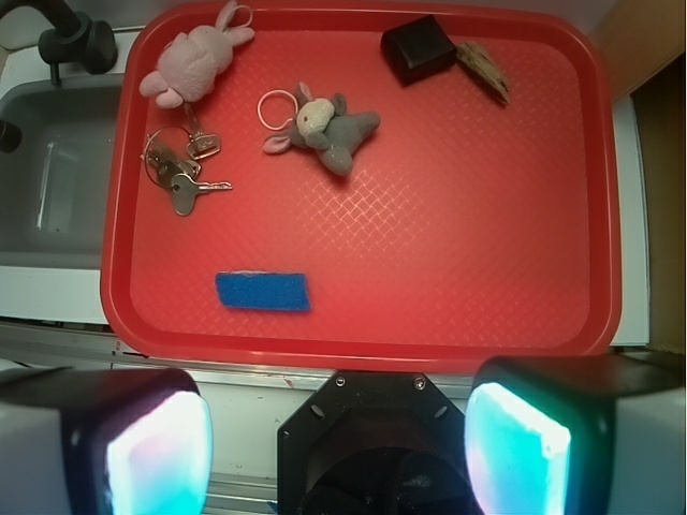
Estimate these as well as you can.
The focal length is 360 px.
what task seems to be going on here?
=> it looks like a gripper is about to pick up or sort small items on a tray, though it isn't holding anything i can see.
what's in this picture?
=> a red tray beside a small grey sink, holding two plush keychains, some keys, a blue rectangular piece, a black block and a bit of wood, with a gripper at the bottom edge.
Looking at this photo, what's the depth of point (54, 203)? A rough figure will do.
=> Around 31 cm.
From where this photo was taken, how far away is the silver keys at (176, 172)? A rough figure will do.
=> Around 29 cm.
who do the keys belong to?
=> can't tell from the photo
